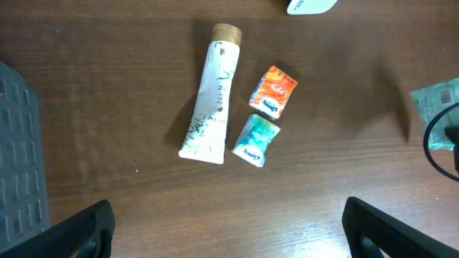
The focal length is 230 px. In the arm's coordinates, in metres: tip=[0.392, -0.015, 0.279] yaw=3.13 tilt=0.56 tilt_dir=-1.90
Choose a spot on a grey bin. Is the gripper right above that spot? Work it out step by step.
Grey bin: pixel (24, 211)
Spot straight below the gripper: (194, 163)
Offset right in the image: about -0.194 m
Offset up in the image: about -0.049 m
Image right, in the arm's axes = (cos(yaw), sin(yaw)) = (cos(3.13), sin(3.13)) = (-1.000, 0.012)
Image up, in the arm's axes = (-sin(yaw), cos(yaw)) = (-0.012, -1.000)
Move = offset right * image right + offset up * image up = -0.194 * (-1.000, 0.012) + (-0.049) * (-0.012, -1.000) = (0.195, 0.047) m
Target = tip + move = (0.392, -0.015) + (0.195, 0.047) = (0.587, 0.032) m
Distance to move = sqrt(0.195^2 + 0.047^2) = 0.201 m
Lined up (within 0.02 m)? 0.201 >= 0.02, so no
